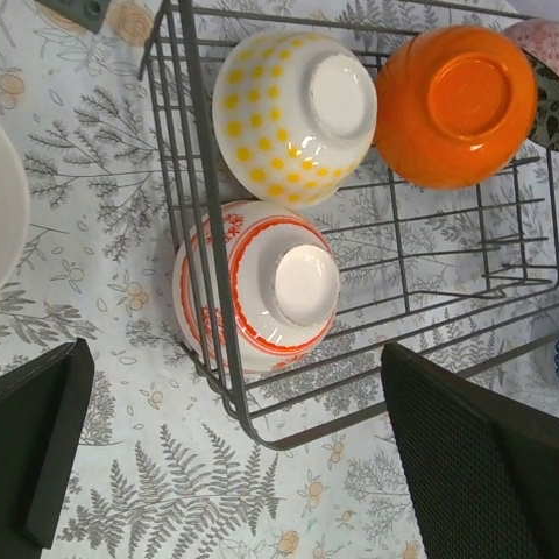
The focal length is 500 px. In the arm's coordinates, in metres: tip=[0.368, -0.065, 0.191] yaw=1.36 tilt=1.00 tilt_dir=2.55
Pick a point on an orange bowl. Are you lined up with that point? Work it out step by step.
Orange bowl: pixel (454, 84)
Where the gripper would land if it went straight down: (86, 321)
Gap right in the image ≈ 0.205 m
Gap up in the image ≈ 0.153 m
Image right, in the arm's axes = (cos(yaw), sin(yaw)) = (cos(1.36), sin(1.36)) = (0.209, 0.978)
Image up, in the arm's axes = (-sin(yaw), cos(yaw)) = (-0.978, 0.209)
Move = gap right × image right + gap up × image up = 0.205 × (0.209, 0.978) + 0.153 × (-0.978, 0.209) = (-0.107, 0.232) m
New position = tip + move = (0.368, -0.065) + (-0.107, 0.232) = (0.261, 0.167) m
Distance to move = √((-0.107)² + 0.232²) = 0.255 m
Lined up (within 0.02 m)? 0.255 ≥ 0.02, so no
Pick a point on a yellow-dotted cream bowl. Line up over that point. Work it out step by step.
Yellow-dotted cream bowl: pixel (294, 90)
Where the gripper would land if it went straight down: (86, 321)
Gap right in the image ≈ 0.098 m
Gap up in the image ≈ 0.135 m
Image right, in the arm's axes = (cos(yaw), sin(yaw)) = (cos(1.36), sin(1.36)) = (0.209, 0.978)
Image up, in the arm's axes = (-sin(yaw), cos(yaw)) = (-0.978, 0.209)
Move = gap right × image right + gap up × image up = 0.098 × (0.209, 0.978) + 0.135 × (-0.978, 0.209) = (-0.112, 0.124) m
New position = tip + move = (0.368, -0.065) + (-0.112, 0.124) = (0.256, 0.059) m
Distance to move = √((-0.112)² + 0.124²) = 0.167 m
Lined up to begin with (within 0.02 m)? 0.167 ≥ 0.02, so no
